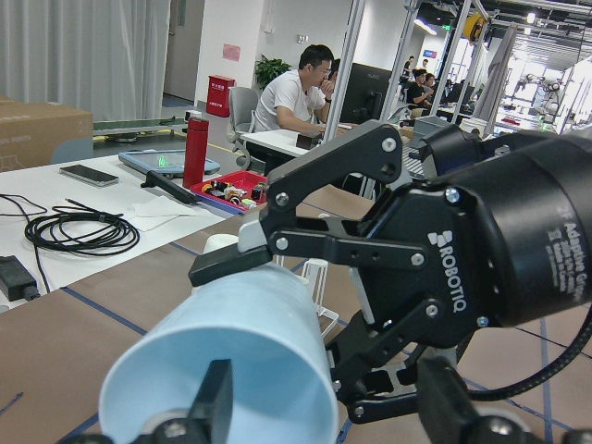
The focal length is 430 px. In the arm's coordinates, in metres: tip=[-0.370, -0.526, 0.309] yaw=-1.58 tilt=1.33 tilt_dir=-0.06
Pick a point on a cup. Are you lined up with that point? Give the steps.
Cup: pixel (252, 318)
Where the gripper would land if lowered vertically: (318, 424)
Gap right in the image ≈ -0.033 m
Gap up in the image ≈ -0.011 m, after correcting for the viewing angle (in raw pixels, the point is above the landing spot)
Image right, in the arm's axes = (cos(yaw), sin(yaw)) = (cos(-1.58), sin(-1.58)) = (-0.009, -1.000)
Image up, in the arm's axes = (-sin(yaw), cos(yaw)) = (1.000, -0.009)
Move = gap right * image right + gap up * image up = -0.033 * (-0.009, -1.000) + (-0.011) * (1.000, -0.009) = (-0.011, 0.033) m
Target = tip + move = (-0.370, -0.526) + (-0.011, 0.033) = (-0.381, -0.493) m
Distance to move = sqrt((-0.011)^2 + 0.033^2) = 0.035 m
Lined up (within 0.02 m)? 0.035 >= 0.02, so no
